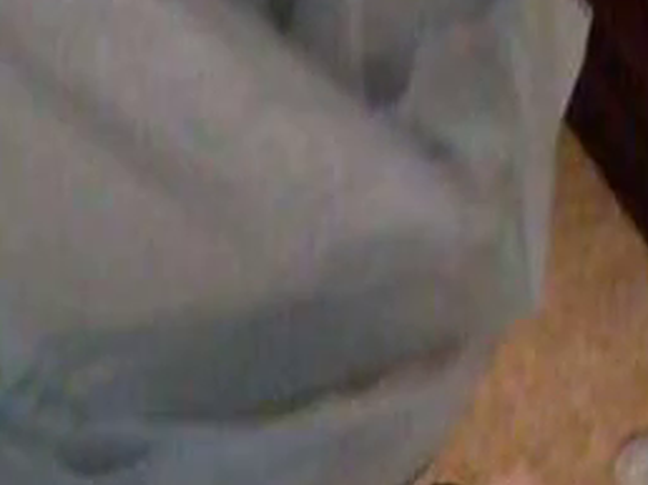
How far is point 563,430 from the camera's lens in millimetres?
471

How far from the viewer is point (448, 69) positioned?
20.5 cm

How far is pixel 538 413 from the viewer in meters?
0.47

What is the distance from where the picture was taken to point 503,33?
209 mm

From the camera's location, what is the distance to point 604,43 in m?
0.57

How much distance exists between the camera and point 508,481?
445mm
